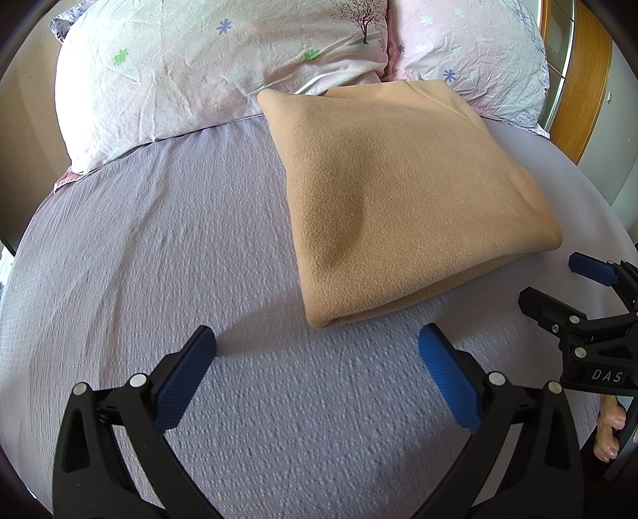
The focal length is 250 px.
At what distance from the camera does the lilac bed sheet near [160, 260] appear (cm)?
14.7 cm
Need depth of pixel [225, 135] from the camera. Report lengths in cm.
24.9 cm
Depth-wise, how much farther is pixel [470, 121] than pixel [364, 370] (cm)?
6.9 cm
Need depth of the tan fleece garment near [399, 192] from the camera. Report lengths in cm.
13.1 cm
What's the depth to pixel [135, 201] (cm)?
18.5 cm
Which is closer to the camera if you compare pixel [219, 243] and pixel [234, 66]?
pixel [219, 243]
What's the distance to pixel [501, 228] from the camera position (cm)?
12.0 cm
